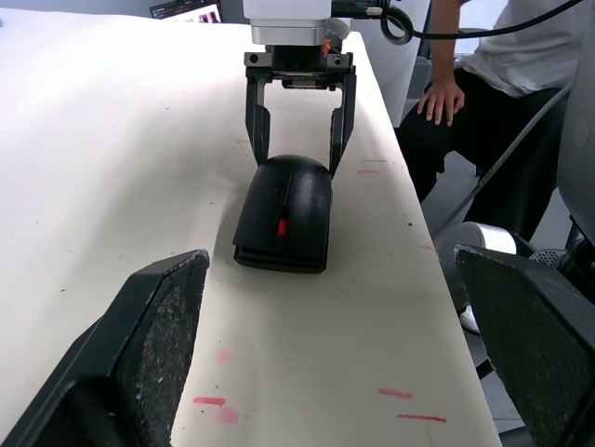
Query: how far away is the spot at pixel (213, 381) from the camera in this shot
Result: approximately 17.4 centimetres
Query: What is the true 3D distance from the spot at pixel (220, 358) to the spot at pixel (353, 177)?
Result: approximately 19.4 centimetres
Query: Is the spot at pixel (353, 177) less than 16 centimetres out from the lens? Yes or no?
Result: no
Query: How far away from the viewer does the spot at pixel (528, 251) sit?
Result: approximately 40.7 centimetres
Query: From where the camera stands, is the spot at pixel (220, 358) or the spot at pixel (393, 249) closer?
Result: the spot at pixel (220, 358)
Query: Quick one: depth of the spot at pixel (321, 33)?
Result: approximately 19.3 centimetres
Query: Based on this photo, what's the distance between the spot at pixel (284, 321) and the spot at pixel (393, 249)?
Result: approximately 9.7 centimetres
